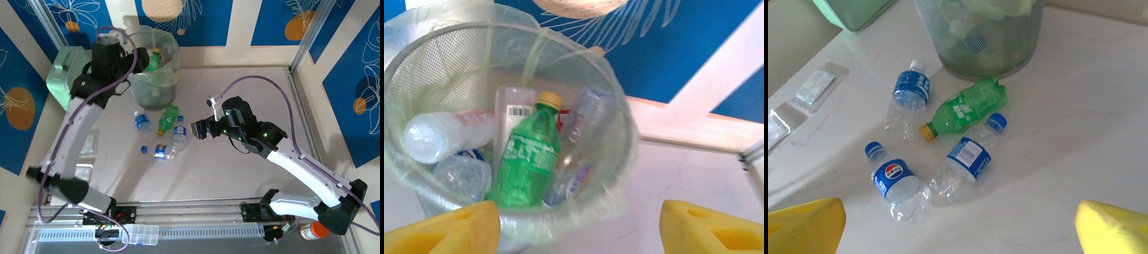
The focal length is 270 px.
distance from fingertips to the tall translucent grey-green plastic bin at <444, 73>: 32.0 cm.
